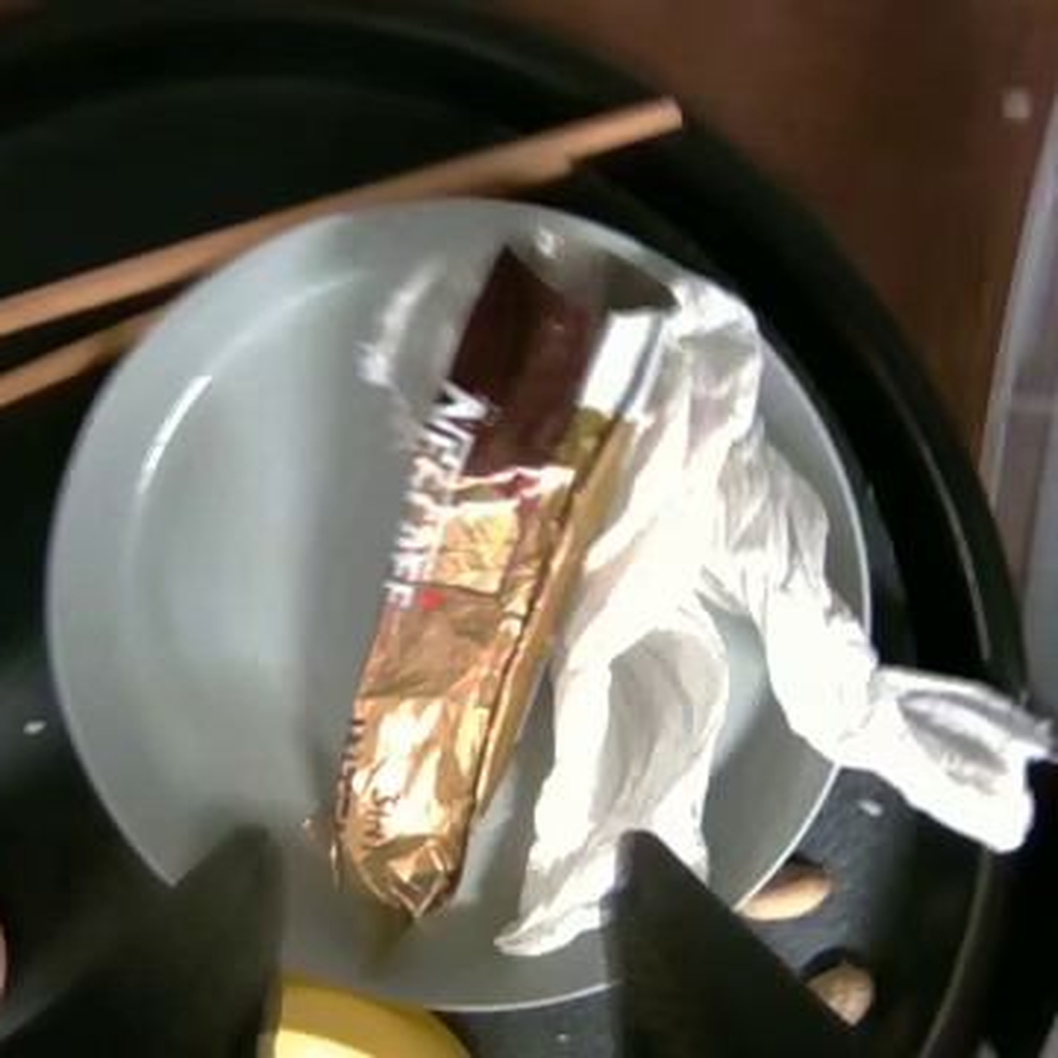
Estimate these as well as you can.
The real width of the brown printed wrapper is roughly thirty-seven millimetres.
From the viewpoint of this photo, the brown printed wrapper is one hundred eighty-four millimetres away.
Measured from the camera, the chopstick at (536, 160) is two hundred six millimetres away.
